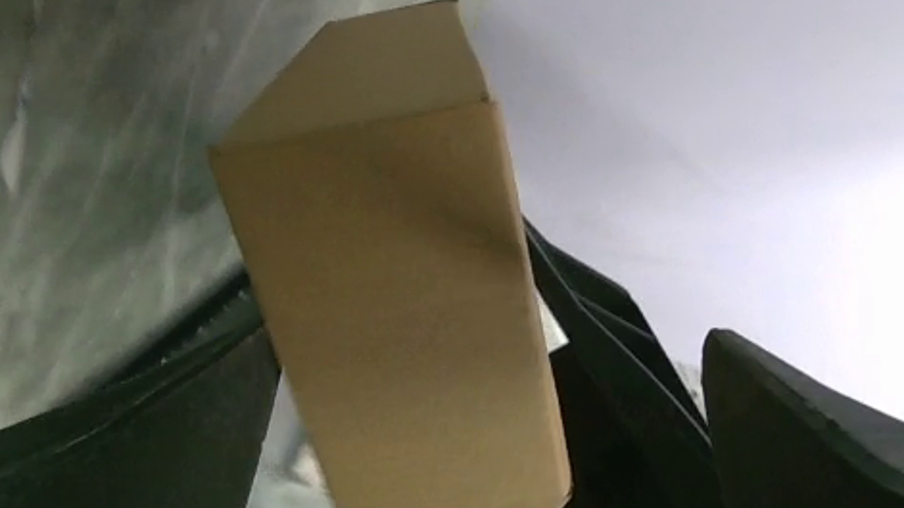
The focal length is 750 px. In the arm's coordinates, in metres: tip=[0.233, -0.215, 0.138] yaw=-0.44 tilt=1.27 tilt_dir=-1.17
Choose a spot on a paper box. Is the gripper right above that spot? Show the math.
Paper box: pixel (363, 175)
Spot straight below the gripper: (487, 337)
Gap right in the picture ≈ 0.020 m (as if seen from straight overhead; perspective puts the point's pixel left of the landing spot)
Gap up in the picture ≈ 0.018 m
Picture right, in the arm's axes = (cos(yaw), sin(yaw)) = (cos(-0.44), sin(-0.44)) = (0.905, -0.426)
Picture up, in the arm's axes = (-sin(yaw), cos(yaw)) = (0.426, 0.905)
Move = gap right × picture right + gap up × picture up = 0.020 × (0.905, -0.426) + 0.018 × (0.426, 0.905) = (0.026, 0.008) m
New position = tip + move = (0.233, -0.215) + (0.026, 0.008) = (0.259, -0.207) m
Length of the move = √(0.026² + 0.008²) = 0.027 m
Lined up (within 0.02 m)? 0.027 ≥ 0.02, so no
